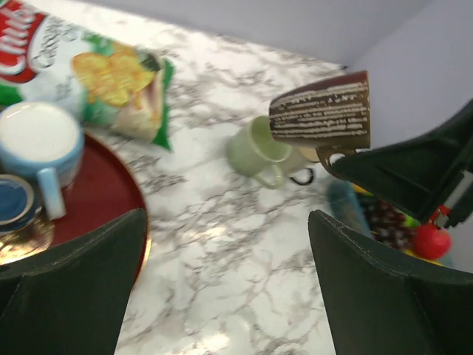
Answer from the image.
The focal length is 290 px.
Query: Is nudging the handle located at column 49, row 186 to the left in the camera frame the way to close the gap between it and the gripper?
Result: No
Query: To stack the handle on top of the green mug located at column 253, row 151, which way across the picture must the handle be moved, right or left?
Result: Right
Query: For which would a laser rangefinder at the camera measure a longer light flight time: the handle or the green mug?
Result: The green mug
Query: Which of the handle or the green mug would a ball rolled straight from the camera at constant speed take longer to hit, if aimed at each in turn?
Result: The green mug
